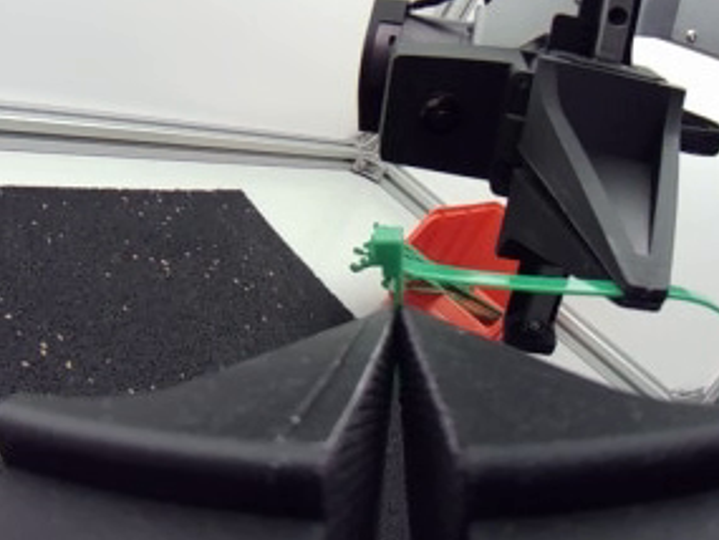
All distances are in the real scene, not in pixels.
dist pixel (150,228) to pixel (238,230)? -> 4.3 in
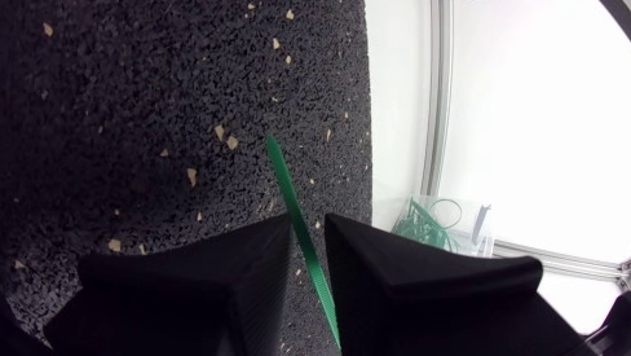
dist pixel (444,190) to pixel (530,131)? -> 10.9 in
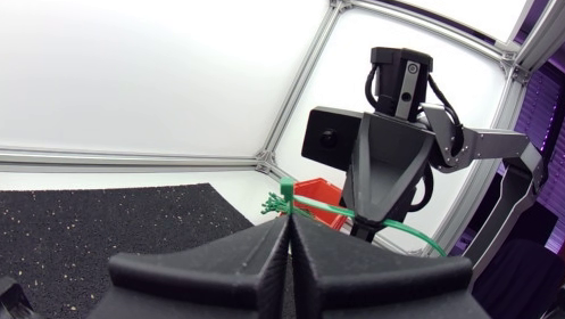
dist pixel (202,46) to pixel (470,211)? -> 35.4 in
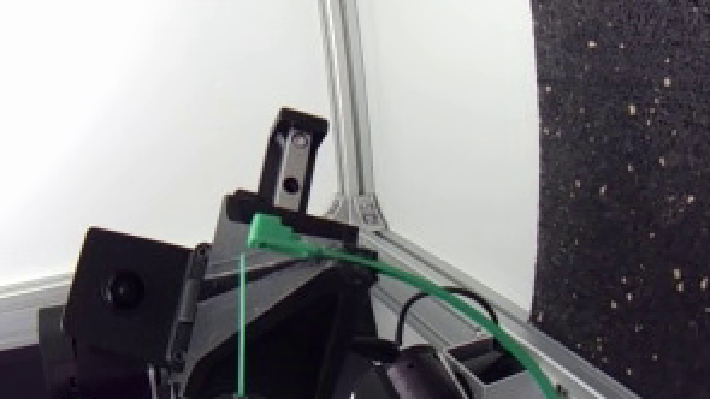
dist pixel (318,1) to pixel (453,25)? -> 10.6 in
